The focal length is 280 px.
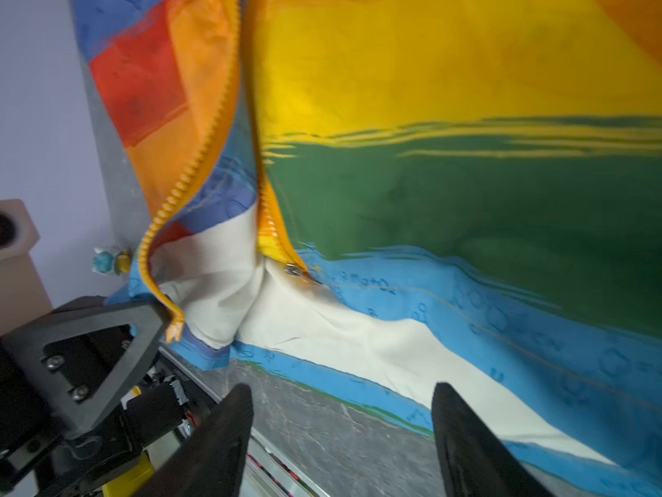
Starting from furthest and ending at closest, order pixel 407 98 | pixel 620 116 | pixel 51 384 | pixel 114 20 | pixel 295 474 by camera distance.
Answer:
pixel 295 474, pixel 114 20, pixel 51 384, pixel 407 98, pixel 620 116

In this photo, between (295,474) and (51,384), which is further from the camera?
(295,474)

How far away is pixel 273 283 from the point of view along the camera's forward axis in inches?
8.71

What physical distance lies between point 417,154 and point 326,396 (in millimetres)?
183

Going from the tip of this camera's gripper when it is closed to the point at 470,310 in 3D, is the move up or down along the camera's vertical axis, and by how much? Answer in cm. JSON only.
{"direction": "up", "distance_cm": 2.4}

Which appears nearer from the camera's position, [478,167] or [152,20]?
[478,167]

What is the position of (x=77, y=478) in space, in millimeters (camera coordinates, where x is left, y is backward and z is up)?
(265, -311, -226)

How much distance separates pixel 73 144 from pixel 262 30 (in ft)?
1.985

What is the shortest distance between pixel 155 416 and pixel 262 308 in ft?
0.892

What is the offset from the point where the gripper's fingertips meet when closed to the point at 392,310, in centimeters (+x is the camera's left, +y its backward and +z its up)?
(-3.0, -5.3, 1.7)

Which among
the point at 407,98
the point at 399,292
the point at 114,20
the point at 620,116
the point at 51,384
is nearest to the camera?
the point at 620,116

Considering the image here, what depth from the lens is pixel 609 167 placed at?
0.070 metres

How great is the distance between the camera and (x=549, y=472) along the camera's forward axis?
4.62 inches

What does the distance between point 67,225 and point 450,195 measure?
691 millimetres

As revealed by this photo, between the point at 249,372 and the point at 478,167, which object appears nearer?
the point at 478,167

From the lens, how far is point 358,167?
0.109m

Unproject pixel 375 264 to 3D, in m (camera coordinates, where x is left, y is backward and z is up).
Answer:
(-0.022, -0.134, -0.007)

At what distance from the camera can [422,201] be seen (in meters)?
0.102

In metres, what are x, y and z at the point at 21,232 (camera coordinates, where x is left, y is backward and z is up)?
(0.183, -0.172, 0.009)

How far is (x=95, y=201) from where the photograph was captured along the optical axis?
0.557 meters

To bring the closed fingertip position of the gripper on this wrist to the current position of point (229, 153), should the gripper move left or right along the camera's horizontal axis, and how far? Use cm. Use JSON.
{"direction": "left", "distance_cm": 5.0}

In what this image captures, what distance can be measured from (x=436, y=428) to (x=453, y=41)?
108 mm

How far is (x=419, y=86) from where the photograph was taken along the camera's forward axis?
90mm

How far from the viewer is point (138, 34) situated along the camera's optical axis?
19.4 centimetres

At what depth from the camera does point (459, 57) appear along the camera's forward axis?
8.3 centimetres

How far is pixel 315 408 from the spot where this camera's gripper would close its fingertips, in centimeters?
14.9
